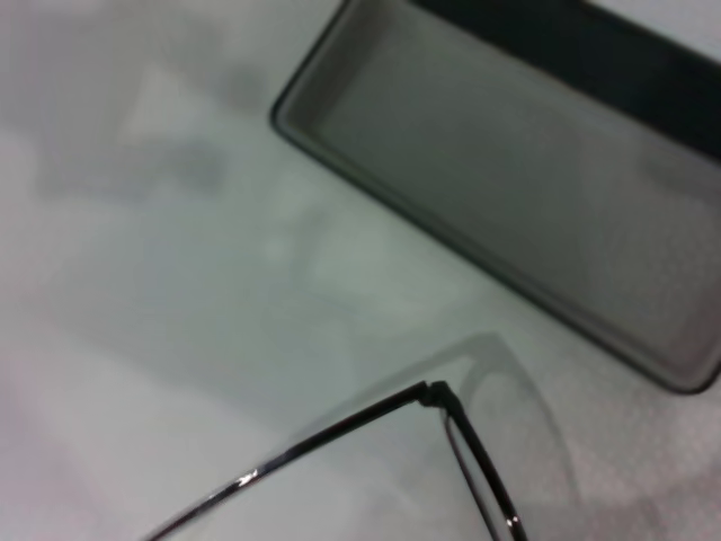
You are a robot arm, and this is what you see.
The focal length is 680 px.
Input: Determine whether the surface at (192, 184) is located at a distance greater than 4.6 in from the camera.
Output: yes
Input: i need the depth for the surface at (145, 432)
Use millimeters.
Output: 267 mm
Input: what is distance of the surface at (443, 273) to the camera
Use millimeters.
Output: 243 mm
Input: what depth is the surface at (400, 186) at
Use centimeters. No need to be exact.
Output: 25 cm
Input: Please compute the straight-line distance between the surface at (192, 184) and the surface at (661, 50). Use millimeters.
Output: 180 mm
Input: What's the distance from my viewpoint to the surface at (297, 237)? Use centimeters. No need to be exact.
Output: 26 cm
